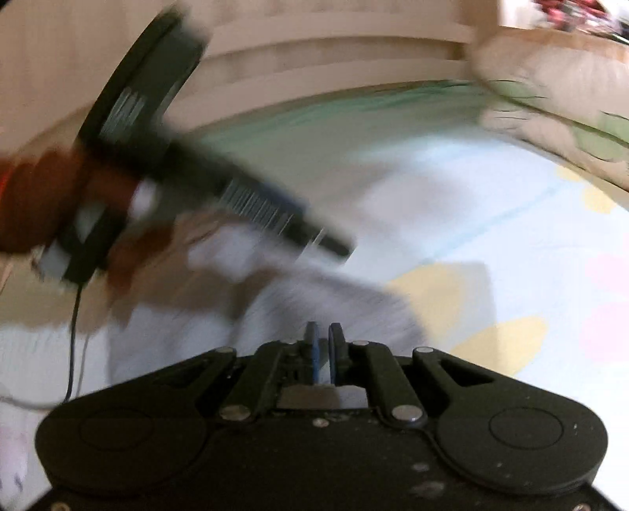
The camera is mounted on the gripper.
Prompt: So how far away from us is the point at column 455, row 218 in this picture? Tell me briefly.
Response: Approximately 13.0 inches.

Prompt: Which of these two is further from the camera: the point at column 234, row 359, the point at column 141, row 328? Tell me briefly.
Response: Looks like the point at column 141, row 328.

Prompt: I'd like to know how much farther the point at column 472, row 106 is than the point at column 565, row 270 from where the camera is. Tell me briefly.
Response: By about 18.7 inches.

